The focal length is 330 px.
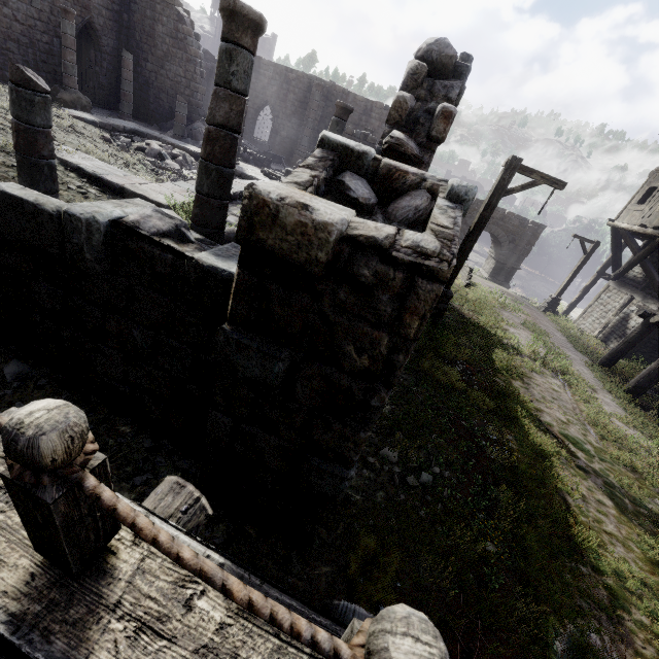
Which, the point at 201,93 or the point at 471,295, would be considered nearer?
the point at 471,295

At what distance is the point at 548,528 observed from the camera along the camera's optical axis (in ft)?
14.9

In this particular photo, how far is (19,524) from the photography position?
4.14 ft

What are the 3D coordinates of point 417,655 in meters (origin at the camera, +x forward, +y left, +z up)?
(0.71, -0.19, -0.71)

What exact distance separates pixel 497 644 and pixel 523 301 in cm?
2031

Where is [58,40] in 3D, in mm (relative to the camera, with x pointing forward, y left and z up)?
(17016, 14011, 14915)

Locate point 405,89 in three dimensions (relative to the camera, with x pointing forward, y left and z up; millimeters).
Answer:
(4348, -999, 3172)

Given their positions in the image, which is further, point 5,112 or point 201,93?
point 201,93

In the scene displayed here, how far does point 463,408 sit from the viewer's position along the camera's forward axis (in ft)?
21.7

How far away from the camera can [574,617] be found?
3.56 metres

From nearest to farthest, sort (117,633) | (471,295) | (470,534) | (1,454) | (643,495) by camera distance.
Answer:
(117,633) < (1,454) < (470,534) < (643,495) < (471,295)

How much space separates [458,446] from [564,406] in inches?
172

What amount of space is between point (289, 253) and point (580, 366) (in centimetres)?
1287

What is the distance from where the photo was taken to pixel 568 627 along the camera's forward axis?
11.6 ft

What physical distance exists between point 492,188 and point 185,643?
9.80 m

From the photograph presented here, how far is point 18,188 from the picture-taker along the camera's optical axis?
9.25 ft

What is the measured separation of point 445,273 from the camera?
6.56ft

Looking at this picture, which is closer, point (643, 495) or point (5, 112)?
point (643, 495)

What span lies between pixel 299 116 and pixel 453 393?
29348 millimetres

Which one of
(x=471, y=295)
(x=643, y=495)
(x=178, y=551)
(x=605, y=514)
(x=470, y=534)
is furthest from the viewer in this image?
(x=471, y=295)

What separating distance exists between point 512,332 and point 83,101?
2254 centimetres

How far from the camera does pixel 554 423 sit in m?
7.10

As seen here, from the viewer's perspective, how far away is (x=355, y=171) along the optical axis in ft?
9.42
